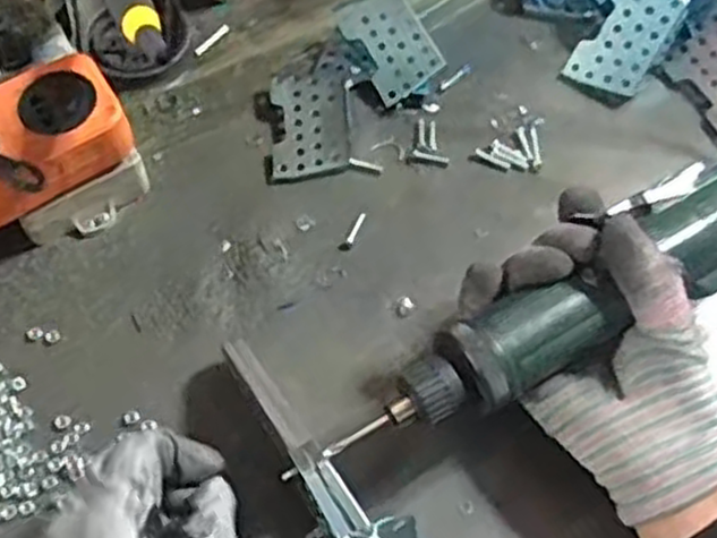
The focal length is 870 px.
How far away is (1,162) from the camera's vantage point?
0.431 metres

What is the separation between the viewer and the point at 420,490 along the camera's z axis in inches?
16.71

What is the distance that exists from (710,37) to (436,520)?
1.158 feet

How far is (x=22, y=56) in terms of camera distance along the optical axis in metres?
0.516

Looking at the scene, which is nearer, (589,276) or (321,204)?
(589,276)

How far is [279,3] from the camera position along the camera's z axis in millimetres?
611

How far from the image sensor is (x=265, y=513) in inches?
16.60

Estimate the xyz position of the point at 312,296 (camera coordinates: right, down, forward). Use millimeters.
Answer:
(-26, 15, 478)

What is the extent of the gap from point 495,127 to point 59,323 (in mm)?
282

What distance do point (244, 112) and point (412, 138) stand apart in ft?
0.345

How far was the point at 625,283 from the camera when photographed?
388 millimetres

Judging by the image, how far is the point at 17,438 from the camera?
431mm

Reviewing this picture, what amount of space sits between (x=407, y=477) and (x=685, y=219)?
7.07 inches

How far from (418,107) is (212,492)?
0.283 metres

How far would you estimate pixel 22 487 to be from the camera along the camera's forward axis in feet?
1.374

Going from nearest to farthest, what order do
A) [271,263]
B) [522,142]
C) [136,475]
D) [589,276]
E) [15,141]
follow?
[136,475] → [589,276] → [15,141] → [271,263] → [522,142]

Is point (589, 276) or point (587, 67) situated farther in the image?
point (587, 67)

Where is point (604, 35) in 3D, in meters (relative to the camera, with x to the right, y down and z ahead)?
(0.152, -0.145, 0.563)

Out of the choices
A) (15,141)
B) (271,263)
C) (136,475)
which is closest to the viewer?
(136,475)

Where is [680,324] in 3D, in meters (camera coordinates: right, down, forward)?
(0.137, 0.024, 0.387)

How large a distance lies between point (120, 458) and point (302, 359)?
13.2 cm

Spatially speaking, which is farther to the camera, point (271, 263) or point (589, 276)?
point (271, 263)

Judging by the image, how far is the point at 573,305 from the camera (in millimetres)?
388
